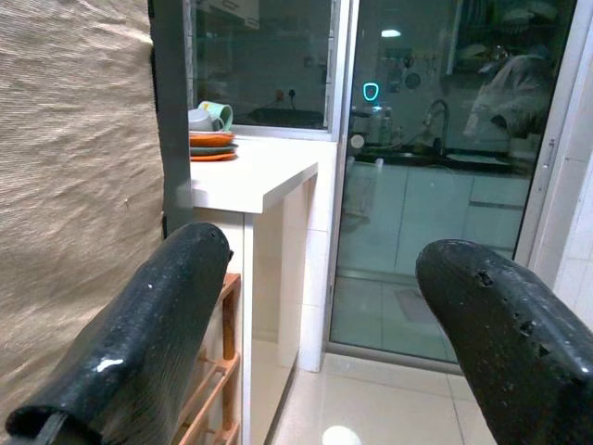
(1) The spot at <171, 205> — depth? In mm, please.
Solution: 484 mm
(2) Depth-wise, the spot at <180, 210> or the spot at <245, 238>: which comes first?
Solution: the spot at <180, 210>
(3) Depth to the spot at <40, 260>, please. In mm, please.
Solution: 303 mm
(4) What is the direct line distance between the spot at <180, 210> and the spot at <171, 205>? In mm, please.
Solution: 26 mm
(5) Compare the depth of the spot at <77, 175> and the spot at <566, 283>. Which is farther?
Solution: the spot at <566, 283>
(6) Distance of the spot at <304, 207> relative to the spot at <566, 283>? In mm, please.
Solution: 722 mm
